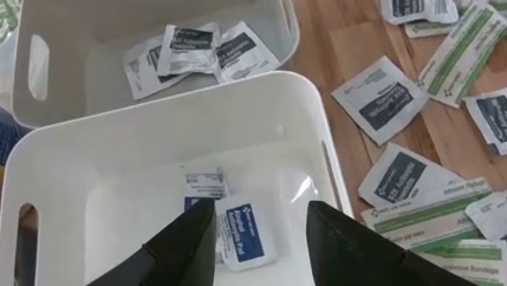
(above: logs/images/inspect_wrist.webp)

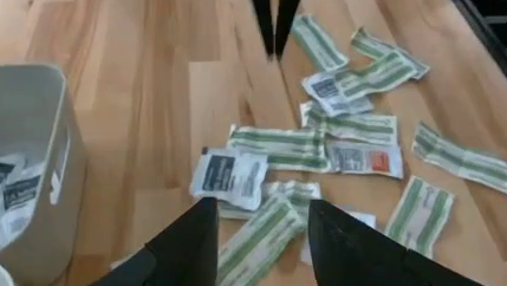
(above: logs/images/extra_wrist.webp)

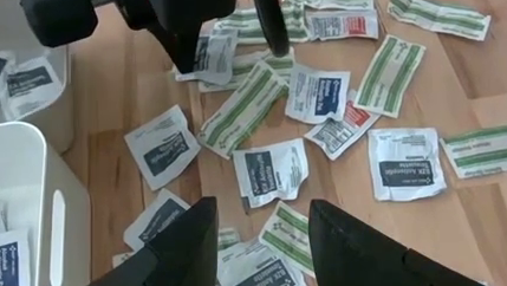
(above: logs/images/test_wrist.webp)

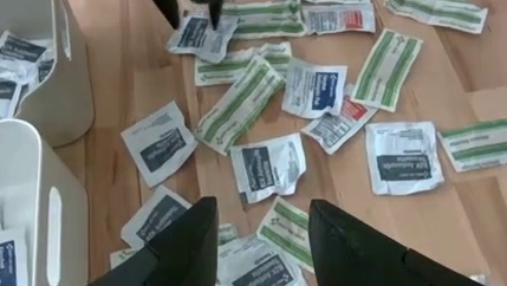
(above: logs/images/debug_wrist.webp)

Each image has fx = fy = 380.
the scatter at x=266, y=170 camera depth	0.285 metres
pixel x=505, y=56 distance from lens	0.325 metres
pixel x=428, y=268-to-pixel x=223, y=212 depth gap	0.207 metres
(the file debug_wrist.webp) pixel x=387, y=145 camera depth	0.292 metres
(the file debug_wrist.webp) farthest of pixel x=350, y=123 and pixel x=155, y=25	pixel x=155, y=25
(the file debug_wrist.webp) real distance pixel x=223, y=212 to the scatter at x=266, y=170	0.044 metres
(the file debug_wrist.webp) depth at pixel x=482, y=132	0.295 metres
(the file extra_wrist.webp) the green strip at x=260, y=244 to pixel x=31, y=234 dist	0.146 metres
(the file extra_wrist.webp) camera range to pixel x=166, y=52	0.390 metres
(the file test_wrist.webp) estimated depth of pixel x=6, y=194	0.282 metres
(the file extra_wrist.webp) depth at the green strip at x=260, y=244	0.271 metres
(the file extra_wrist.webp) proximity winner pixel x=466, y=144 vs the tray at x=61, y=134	the tray at x=61, y=134
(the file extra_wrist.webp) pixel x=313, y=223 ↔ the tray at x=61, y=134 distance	0.198 metres
